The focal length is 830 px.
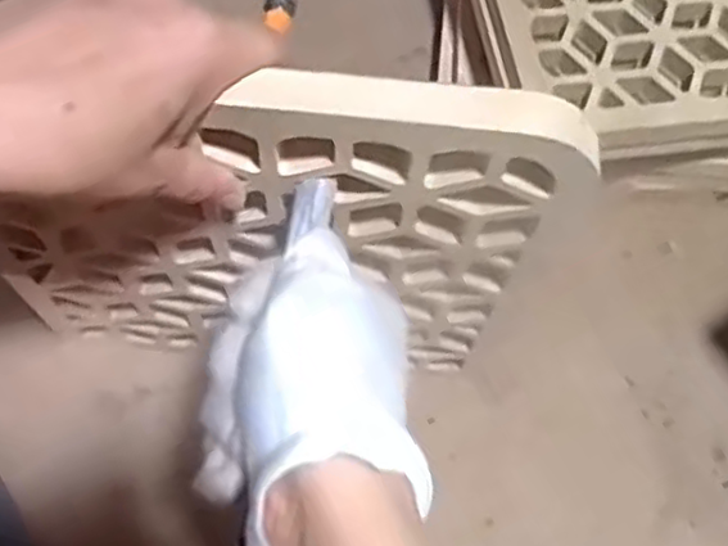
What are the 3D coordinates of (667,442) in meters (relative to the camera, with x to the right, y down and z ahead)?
(0.205, 0.115, 0.562)

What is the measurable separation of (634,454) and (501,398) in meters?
0.10

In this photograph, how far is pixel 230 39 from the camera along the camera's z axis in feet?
0.92

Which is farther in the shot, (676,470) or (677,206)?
(677,206)

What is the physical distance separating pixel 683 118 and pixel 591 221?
106 millimetres

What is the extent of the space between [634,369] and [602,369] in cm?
2.3

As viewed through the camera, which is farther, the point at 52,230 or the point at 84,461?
the point at 84,461

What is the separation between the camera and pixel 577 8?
23.07 inches

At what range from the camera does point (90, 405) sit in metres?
0.57

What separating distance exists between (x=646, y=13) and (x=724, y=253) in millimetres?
189

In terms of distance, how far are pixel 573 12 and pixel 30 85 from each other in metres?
0.43

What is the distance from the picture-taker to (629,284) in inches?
24.05

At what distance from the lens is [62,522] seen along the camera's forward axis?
52.6cm

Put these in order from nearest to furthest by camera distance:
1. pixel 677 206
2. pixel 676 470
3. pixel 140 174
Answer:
pixel 140 174, pixel 676 470, pixel 677 206

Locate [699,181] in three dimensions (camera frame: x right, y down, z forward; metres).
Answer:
(0.255, -0.069, 0.641)

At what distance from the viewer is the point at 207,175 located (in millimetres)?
319

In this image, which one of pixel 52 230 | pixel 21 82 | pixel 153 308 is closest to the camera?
pixel 21 82

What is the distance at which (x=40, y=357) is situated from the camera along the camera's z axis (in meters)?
0.58

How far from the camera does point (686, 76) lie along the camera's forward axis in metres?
0.56

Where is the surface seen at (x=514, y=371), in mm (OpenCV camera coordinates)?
(104, 69, 578)

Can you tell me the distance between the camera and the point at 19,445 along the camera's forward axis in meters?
0.56

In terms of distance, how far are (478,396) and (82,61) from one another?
1.252 feet

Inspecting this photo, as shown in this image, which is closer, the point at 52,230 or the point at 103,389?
the point at 52,230
